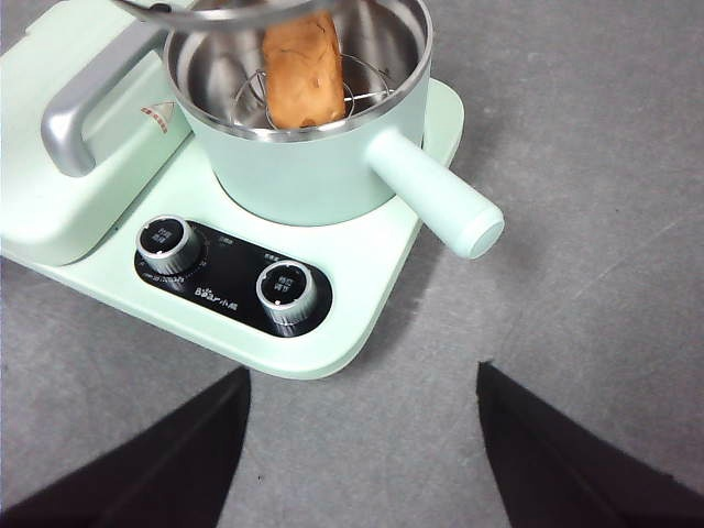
Taking the top-left corner as the origin, which would have the maximum y pixel coordinate, the orange-brown potato at (303, 68) or the steamer at (319, 155)?
Options: the steamer | the orange-brown potato
-> the steamer
Cropping in from just one edge, from which edge, top or bottom, would the orange-brown potato at (303, 68) survive longer than the steamer at (319, 155)?
Options: top | bottom
-> bottom
